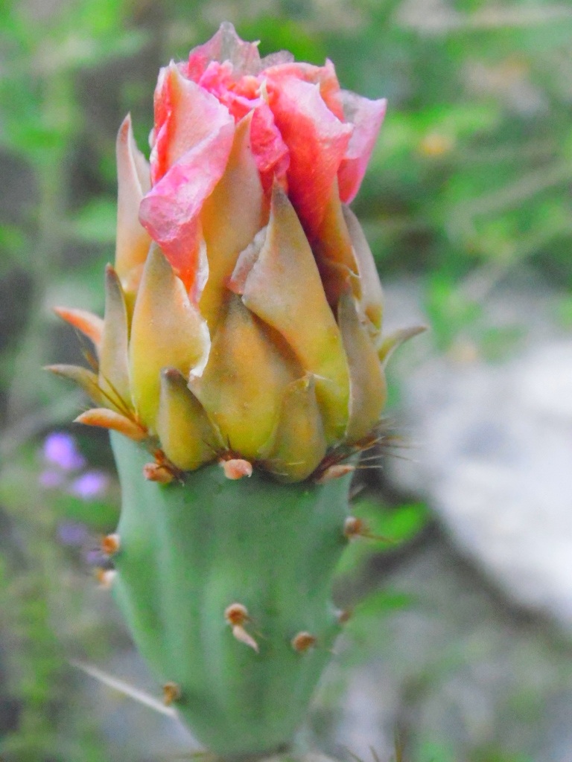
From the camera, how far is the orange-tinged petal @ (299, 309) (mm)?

134 millimeters.

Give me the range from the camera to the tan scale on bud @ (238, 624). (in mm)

146 millimeters.

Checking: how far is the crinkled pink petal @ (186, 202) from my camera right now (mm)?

130 millimeters.

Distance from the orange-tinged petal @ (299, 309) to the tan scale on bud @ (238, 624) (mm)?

36 millimeters.

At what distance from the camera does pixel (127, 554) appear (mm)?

152 millimeters.

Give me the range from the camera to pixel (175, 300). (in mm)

135 millimeters.

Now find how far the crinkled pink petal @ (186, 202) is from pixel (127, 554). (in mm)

44 millimeters.

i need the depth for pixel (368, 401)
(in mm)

141 millimeters.

